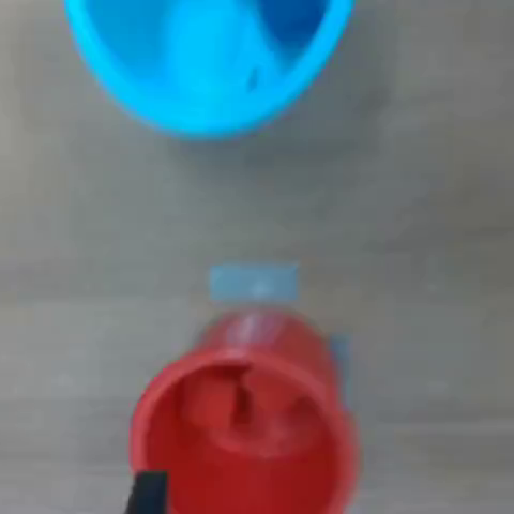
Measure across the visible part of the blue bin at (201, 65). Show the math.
Real size ≈ 8.3 cm
Edge pixels: (90, 67), (322, 67)
Apparent size = 322 - 90 = 232 px
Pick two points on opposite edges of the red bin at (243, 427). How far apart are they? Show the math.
Real size ≈ 9.0 cm
Edge pixels: (134, 411), (347, 411)
Apparent size = 347 - 134 = 213 px
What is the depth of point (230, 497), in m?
0.320
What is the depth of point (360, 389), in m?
0.334
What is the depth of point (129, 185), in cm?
32.6
